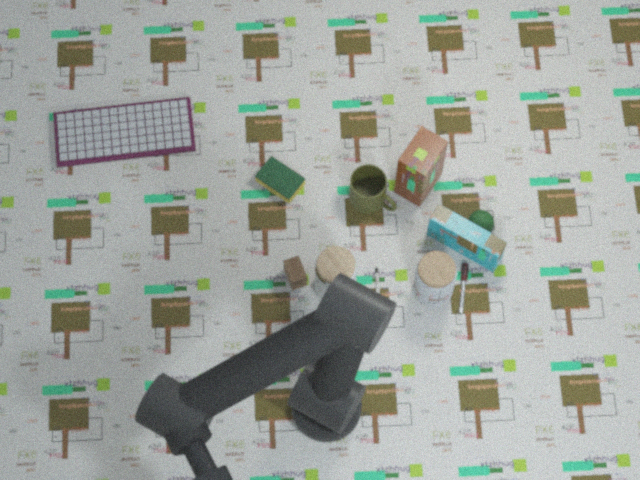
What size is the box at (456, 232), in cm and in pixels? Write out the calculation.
True size ≈ 16.6 cm
Opposite edges: (430, 218), (501, 258)
Size in the image = √((501 − 430)² + (258 − 218)²) = 81 px
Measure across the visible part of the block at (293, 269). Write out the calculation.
True size ≈ 6.7 cm
Opposite edges: (289, 258), (301, 287)
Size in the image = √((301 − 289)² + (287 − 258)²) = 31 px
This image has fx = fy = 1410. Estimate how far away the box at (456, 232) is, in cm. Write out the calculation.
Depth = focal length × true size ÷ size in the image = 1410 × 16.6 ÷ 81 = 289.0 cm
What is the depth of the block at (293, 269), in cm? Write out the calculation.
Depth = focal length × true size ÷ size in the image = 1410 × 6.7 ÷ 31 = 304.7 cm
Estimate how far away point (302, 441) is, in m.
2.825
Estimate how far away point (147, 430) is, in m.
2.833
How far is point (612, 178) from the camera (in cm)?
304.4
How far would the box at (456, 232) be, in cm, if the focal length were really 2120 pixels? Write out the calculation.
Depth = focal length × true size ÷ size in the image = 2120 × 16.6 ÷ 81 = 434.5 cm
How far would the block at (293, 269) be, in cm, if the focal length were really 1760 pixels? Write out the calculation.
Depth = focal length × true size ÷ size in the image = 1760 × 6.7 ÷ 31 = 380.4 cm
